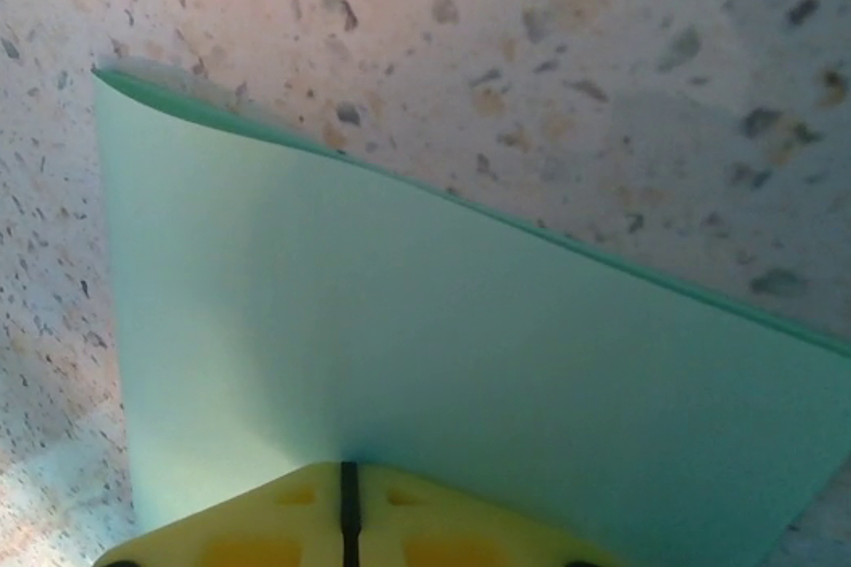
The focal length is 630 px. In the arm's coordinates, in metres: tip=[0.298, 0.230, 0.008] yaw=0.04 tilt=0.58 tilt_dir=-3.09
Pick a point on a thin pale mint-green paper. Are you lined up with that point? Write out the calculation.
Thin pale mint-green paper: pixel (318, 309)
Where the gripper would land: (356, 488)
Offset right in the image ≈ -0.005 m
Offset up in the image ≈ 0.030 m
Image right, in the arm's axes = (cos(yaw), sin(yaw)) = (cos(0.04), sin(0.04)) = (0.999, 0.040)
Image up, in the arm's axes = (-sin(yaw), cos(yaw)) = (-0.040, 0.999)
Move = offset right × image right + offset up × image up = -0.005 × (0.999, 0.040) + 0.030 × (-0.040, 0.999) = (-0.006, 0.030) m
Target = tip + move = (0.298, 0.230) + (-0.006, 0.030) = (0.292, 0.260) m
Distance to move = √((-0.006)² + 0.030²) = 0.031 m
Lined up (within 0.02 m)? 0.031 ≥ 0.02, so no
